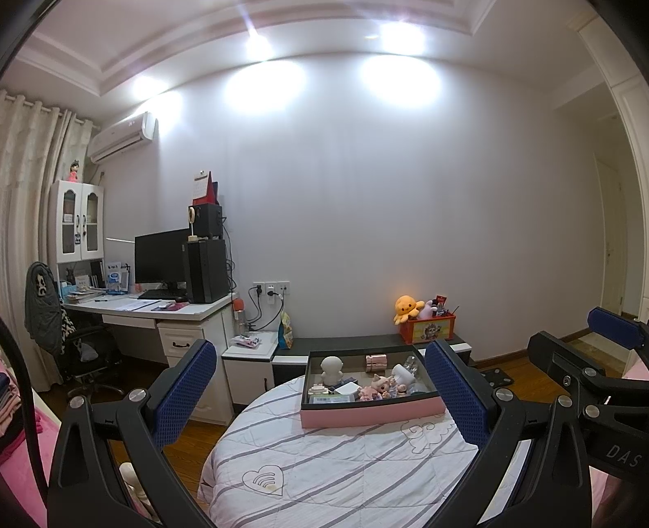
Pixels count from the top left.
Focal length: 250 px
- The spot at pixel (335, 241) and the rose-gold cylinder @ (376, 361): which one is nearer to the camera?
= rose-gold cylinder @ (376, 361)
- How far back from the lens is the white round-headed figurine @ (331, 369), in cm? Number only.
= 51.8
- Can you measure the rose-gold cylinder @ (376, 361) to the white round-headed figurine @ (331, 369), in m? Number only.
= 0.119
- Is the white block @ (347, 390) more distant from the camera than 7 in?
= yes
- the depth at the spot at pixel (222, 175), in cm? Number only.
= 155.3
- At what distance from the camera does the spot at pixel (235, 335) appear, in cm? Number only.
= 147.5
